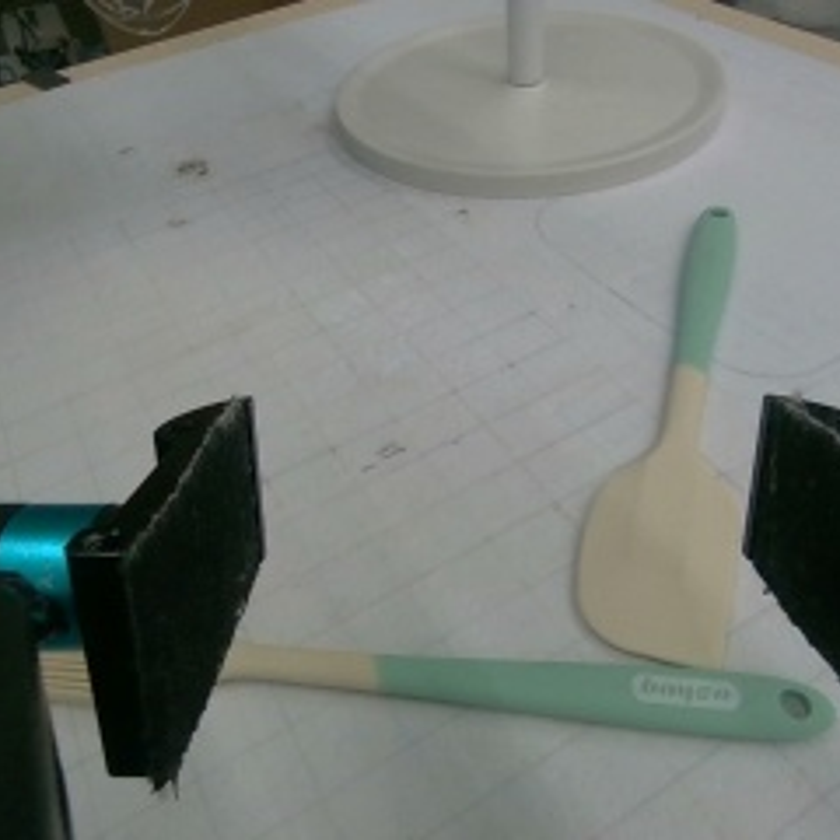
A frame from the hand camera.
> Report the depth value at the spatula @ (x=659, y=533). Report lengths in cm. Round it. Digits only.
21
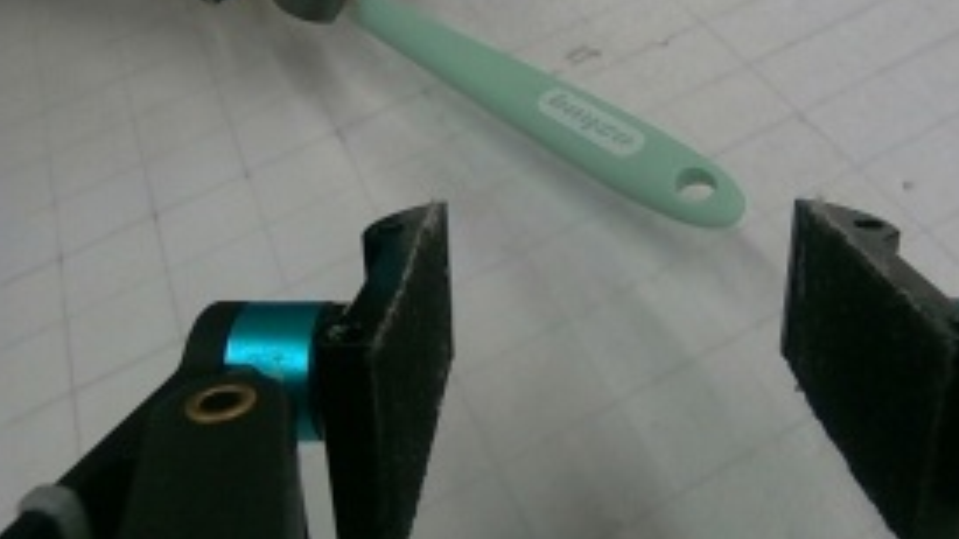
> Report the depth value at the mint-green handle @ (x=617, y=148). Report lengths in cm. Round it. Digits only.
14
